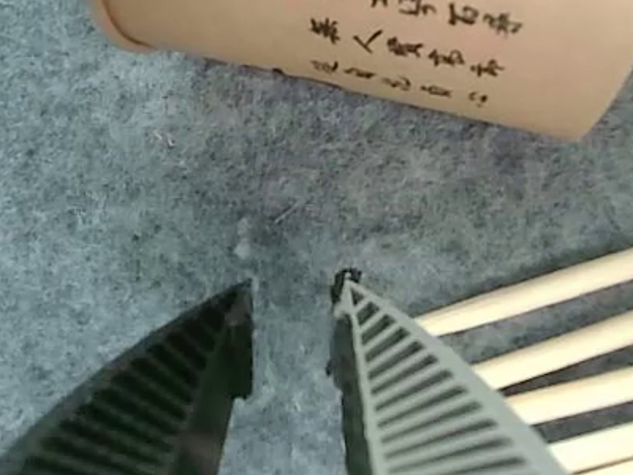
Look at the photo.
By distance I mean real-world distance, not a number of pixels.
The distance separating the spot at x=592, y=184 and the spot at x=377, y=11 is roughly 6.4 centimeters.
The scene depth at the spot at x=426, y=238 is 15.2 centimeters.
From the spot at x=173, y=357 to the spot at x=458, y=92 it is 6.3 centimeters.
